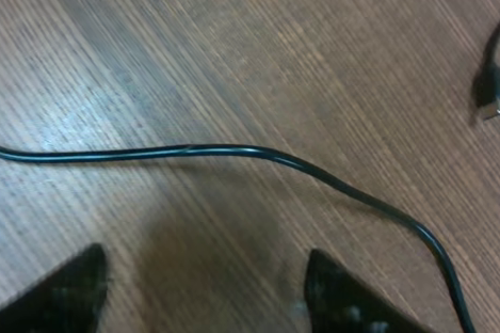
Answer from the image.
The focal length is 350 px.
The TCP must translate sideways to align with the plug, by 4.9 inches right.
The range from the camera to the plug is 6.0 inches.
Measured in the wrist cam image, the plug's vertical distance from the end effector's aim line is 1.1 inches up.
